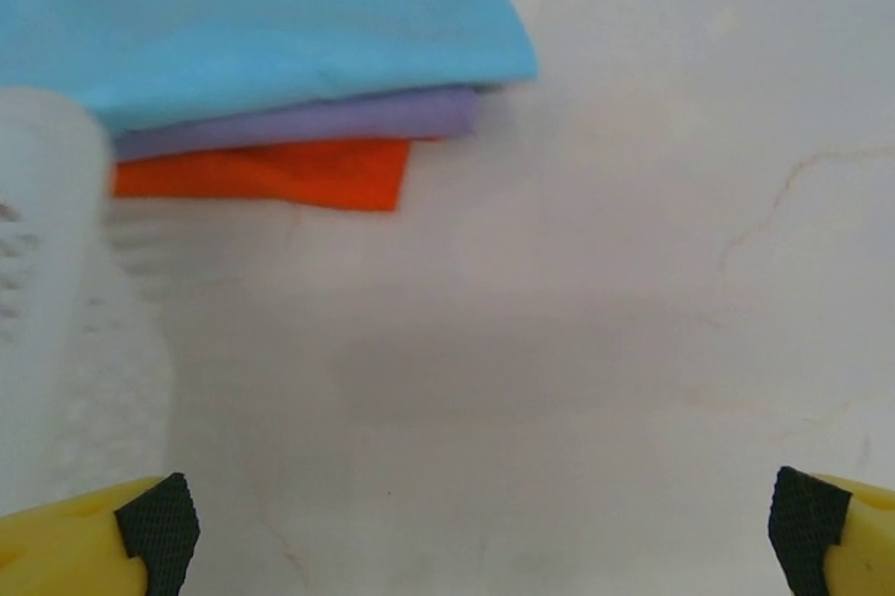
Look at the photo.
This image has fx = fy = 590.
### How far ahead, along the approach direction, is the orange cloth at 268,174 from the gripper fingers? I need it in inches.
7.0 inches.

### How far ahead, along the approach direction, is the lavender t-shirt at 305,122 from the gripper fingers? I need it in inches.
6.9 inches.

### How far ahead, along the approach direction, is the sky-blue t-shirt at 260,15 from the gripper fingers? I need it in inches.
7.3 inches.

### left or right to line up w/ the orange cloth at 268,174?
Left.

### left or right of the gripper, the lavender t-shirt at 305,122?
Left.

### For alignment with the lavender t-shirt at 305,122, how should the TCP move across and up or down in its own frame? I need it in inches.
Left by 2.8 inches, up by 1.2 inches.

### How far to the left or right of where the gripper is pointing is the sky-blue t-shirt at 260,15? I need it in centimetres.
Left by 8.6 centimetres.

